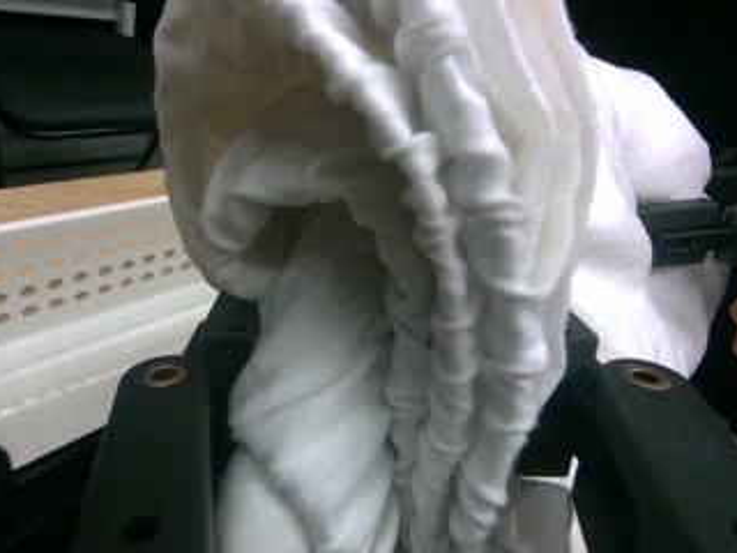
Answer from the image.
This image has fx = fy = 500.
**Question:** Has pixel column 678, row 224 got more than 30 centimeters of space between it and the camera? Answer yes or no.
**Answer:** No.

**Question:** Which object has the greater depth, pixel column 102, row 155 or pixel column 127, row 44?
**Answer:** Pixel column 102, row 155.

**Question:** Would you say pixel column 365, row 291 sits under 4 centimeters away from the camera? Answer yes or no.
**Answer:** No.

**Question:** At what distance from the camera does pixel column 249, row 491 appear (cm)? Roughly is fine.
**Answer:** 7 centimeters.

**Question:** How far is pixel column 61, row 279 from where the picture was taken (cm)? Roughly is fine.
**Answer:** 28 centimeters.

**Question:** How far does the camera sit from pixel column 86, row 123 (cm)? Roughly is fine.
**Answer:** 80 centimeters.

